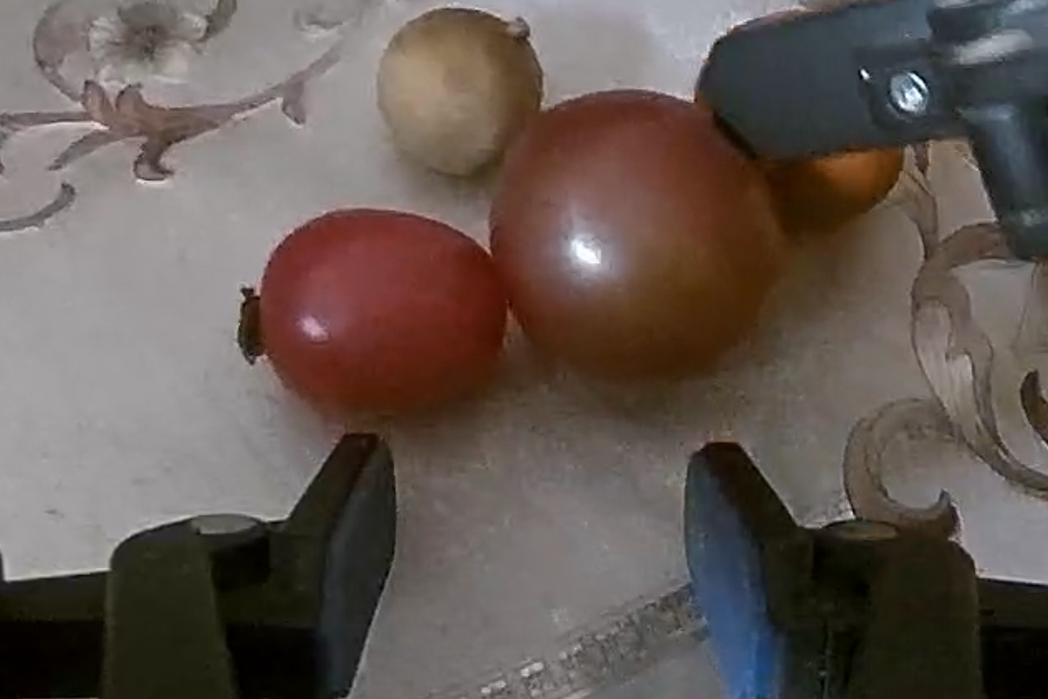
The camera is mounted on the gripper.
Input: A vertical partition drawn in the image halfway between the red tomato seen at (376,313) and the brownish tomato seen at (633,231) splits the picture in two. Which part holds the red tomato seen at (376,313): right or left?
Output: left
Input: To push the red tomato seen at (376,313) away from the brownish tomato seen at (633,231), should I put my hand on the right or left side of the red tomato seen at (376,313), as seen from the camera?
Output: right
